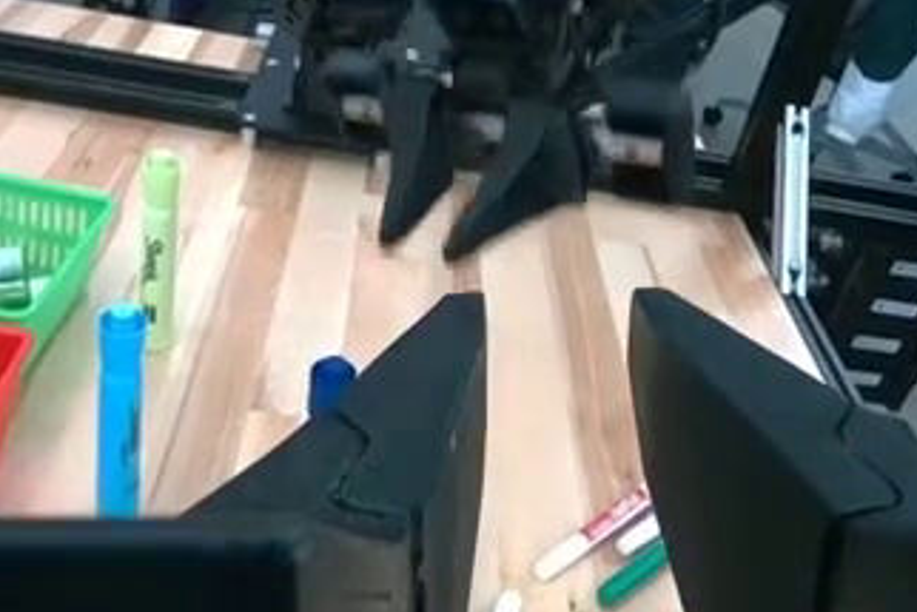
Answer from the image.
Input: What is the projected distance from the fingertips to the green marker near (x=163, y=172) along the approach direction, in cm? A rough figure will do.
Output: I'd say 33cm.
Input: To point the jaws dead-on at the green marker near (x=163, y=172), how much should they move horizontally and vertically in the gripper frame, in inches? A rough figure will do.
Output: Move the gripper 7in left and 4in down.
